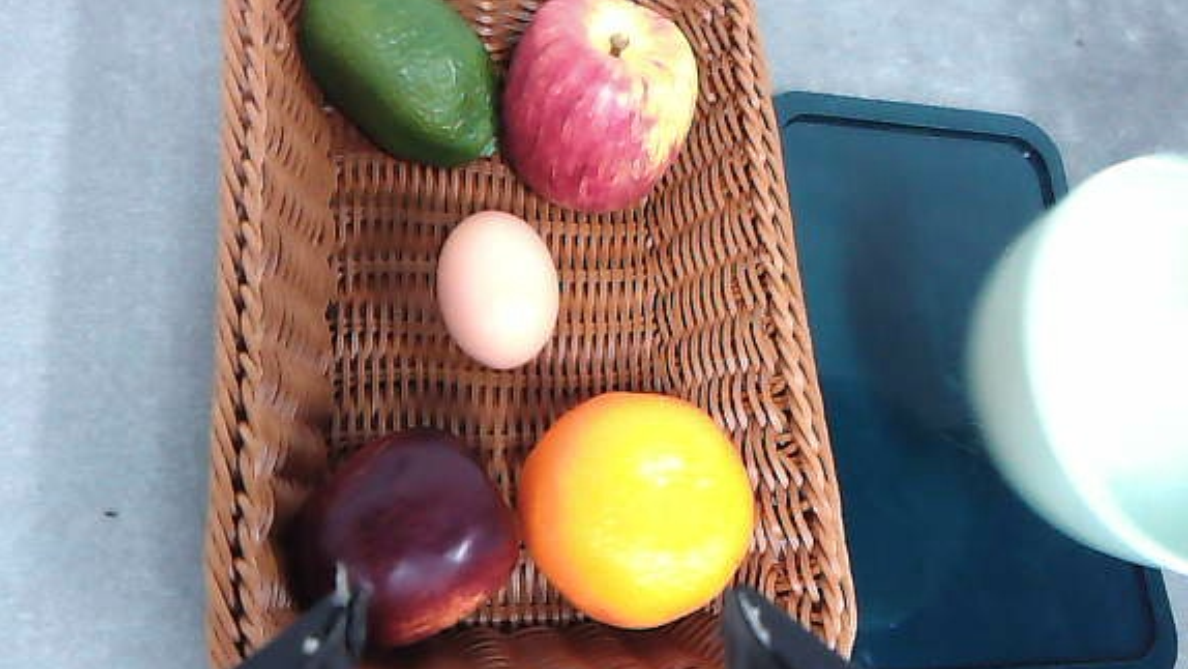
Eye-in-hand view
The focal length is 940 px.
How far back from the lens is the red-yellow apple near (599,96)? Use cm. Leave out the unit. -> 32.2
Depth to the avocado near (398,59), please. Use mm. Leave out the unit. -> 328
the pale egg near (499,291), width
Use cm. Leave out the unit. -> 4.3
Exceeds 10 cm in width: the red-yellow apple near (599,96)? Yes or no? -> no
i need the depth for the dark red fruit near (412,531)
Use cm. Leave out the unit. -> 26.9
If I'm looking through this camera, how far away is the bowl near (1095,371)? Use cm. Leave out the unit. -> 37.7
